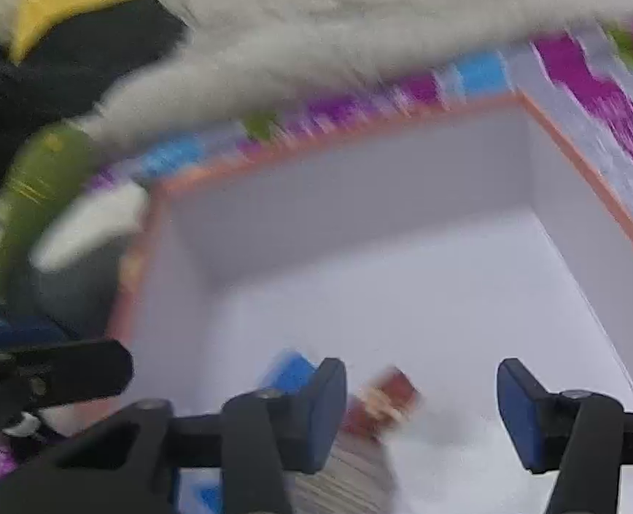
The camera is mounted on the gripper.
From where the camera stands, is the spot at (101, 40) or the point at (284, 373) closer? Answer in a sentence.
Between the spot at (101, 40) and the point at (284, 373), the one closer to the camera is the point at (284, 373).

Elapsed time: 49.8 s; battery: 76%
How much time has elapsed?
The elapsed time is 49.8 s.

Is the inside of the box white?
Yes, it is.

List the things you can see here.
Dark gripper fingers, a white box with a pinkish-orange rim, red, blue and striped greyish items, a colourful cloth, a pale fluffy thing and a green object.

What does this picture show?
A blurry view past dark gripper fingers into a white box with a pinkish-orange rim, which holds a few small items and sits on a colourful patterned cloth.

